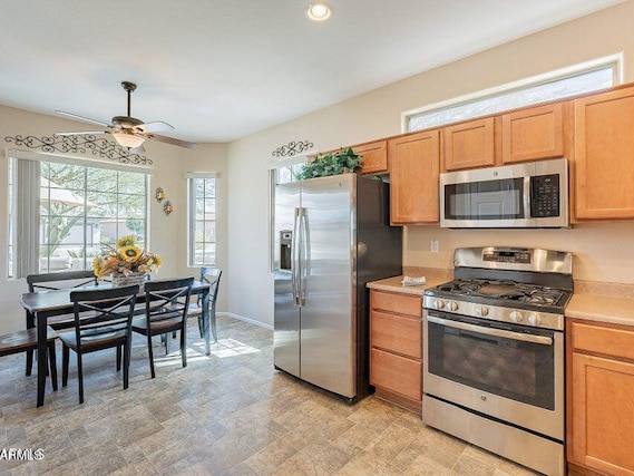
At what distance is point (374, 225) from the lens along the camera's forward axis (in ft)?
9.21

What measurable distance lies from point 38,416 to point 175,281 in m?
1.36

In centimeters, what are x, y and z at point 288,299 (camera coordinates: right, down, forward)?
(-28, 59, 310)

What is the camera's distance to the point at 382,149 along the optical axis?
299 centimetres

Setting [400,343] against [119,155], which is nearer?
[400,343]

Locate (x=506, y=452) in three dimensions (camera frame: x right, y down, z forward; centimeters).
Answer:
(116, 130, 194)

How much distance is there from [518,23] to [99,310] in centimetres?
398

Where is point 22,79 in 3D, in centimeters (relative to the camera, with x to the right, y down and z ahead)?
(-290, -156, 321)

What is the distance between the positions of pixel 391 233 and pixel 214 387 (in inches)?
84.3

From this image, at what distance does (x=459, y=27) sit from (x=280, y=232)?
2258 mm

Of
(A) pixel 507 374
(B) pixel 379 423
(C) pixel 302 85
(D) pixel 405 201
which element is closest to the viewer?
(A) pixel 507 374

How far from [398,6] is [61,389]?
406 centimetres

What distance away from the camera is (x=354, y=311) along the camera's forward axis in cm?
263

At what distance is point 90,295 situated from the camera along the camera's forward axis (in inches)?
104

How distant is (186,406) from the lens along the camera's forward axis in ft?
8.50

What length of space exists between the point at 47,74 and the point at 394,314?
12.8 feet

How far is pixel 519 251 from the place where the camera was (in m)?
2.40

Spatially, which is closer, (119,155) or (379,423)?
(379,423)

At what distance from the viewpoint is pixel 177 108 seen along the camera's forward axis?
397 centimetres

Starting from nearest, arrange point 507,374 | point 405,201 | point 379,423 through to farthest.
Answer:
point 507,374 < point 379,423 < point 405,201

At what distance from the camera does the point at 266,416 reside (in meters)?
2.45

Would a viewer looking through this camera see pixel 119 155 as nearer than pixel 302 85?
No

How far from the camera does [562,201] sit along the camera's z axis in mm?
2027
